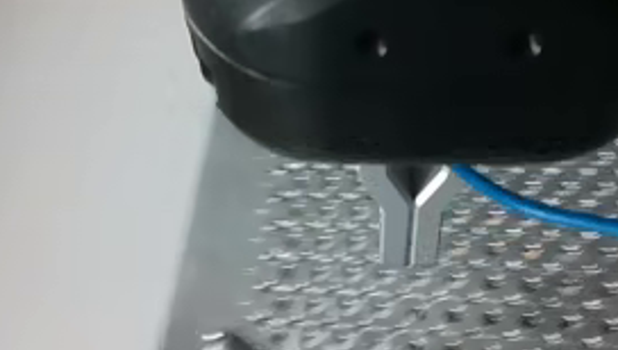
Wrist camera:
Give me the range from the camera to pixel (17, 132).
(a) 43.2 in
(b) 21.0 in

(b) 21.0 in

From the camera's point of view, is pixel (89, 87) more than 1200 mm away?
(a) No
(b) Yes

(a) No

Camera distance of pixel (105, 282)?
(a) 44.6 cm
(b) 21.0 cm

(a) 44.6 cm

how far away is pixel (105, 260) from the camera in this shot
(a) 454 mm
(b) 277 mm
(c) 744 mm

(a) 454 mm

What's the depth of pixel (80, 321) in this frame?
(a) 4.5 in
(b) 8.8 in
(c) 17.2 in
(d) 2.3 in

(c) 17.2 in

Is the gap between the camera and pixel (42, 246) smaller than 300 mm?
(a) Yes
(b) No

(b) No

